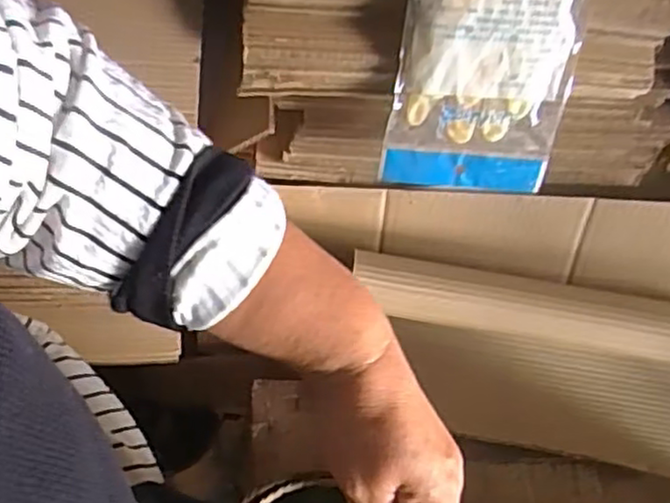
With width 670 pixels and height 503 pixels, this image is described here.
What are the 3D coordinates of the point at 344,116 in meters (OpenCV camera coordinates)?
(0.005, -0.124, 0.680)

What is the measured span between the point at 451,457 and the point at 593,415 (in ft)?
1.471

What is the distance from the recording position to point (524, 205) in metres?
0.709

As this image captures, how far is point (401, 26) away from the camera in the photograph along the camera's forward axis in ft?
1.973

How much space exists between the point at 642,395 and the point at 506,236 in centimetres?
22.3

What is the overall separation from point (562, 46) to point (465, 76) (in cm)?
7.3

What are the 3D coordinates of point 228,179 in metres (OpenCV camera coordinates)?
(-0.051, -0.033, 0.327)

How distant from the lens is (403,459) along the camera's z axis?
0.322m

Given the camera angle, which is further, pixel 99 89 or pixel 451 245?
pixel 451 245

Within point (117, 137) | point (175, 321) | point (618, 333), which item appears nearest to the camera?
point (117, 137)

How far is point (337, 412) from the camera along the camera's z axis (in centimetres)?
33.1

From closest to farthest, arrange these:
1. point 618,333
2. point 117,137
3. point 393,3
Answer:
point 117,137
point 393,3
point 618,333

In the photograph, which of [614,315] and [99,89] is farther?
[614,315]

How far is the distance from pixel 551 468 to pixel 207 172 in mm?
547

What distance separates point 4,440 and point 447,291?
1.749 feet

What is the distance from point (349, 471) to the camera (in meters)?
0.326

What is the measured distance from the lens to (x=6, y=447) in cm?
17.7

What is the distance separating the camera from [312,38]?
60.9 centimetres

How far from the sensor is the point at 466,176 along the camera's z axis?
0.651 metres

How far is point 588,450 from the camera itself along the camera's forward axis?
0.720 m

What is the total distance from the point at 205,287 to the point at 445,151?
0.372 metres

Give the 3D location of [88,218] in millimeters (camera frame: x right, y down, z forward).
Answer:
(-112, -15, 305)

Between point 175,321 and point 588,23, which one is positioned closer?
point 175,321
